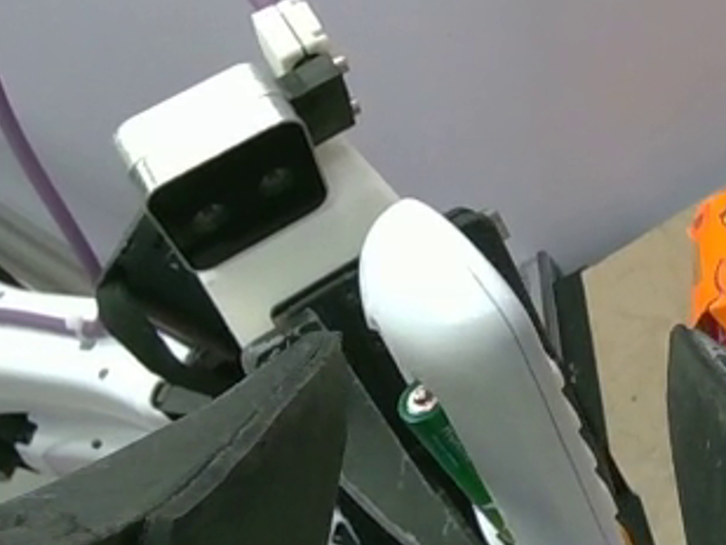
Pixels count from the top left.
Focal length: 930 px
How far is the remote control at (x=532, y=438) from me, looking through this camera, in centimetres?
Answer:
About 14.8 cm from the camera.
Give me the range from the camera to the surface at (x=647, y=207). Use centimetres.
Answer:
It's about 74.8 cm away.
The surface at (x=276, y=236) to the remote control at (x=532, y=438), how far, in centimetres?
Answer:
About 12.0 cm, straight-line.
